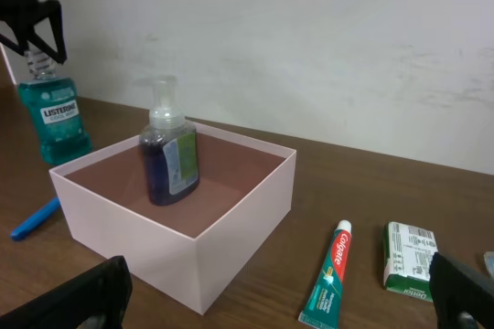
From the end effector fingertips to the toothpaste tube at x=318, y=315 it is 0.20 metres.
